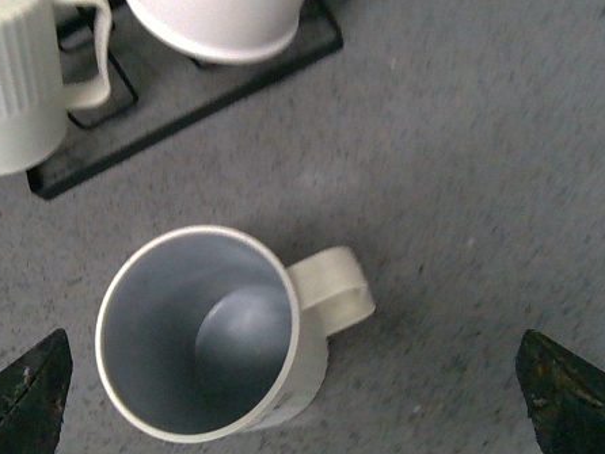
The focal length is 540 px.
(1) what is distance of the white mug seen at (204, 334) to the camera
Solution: Roughly 12.0 inches.
